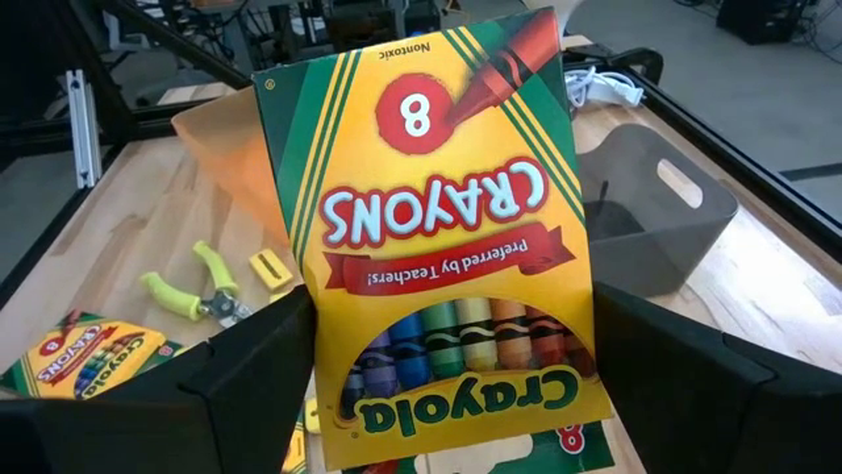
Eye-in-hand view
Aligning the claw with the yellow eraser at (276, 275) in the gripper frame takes 13.6 centimeters to the left and 11.0 centimeters down.
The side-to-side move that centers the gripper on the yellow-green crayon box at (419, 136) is 1.1 centimeters to the left.
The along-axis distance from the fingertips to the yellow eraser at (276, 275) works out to 24.3 centimeters.
